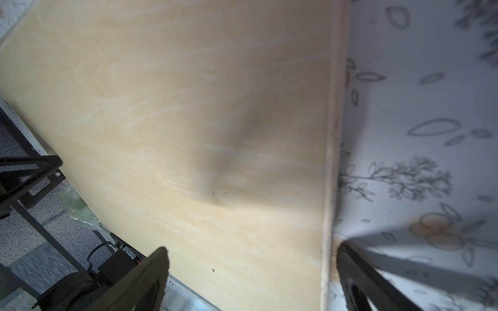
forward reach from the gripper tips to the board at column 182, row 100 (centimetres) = 2.0
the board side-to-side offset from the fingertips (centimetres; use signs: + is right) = -3.3
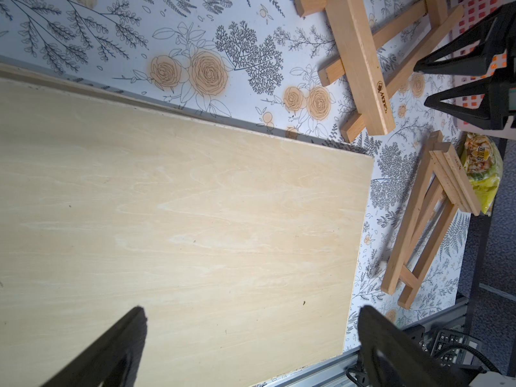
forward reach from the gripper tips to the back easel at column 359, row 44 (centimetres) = 22.4
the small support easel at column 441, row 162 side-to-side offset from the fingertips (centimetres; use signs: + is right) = +32.6
